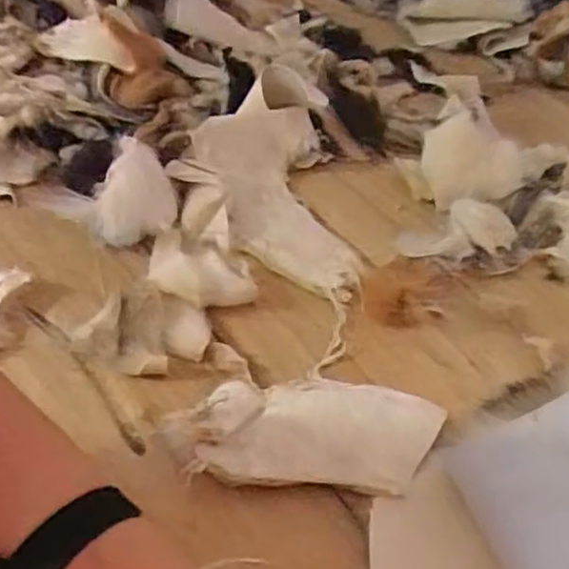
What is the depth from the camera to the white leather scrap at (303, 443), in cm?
45.2
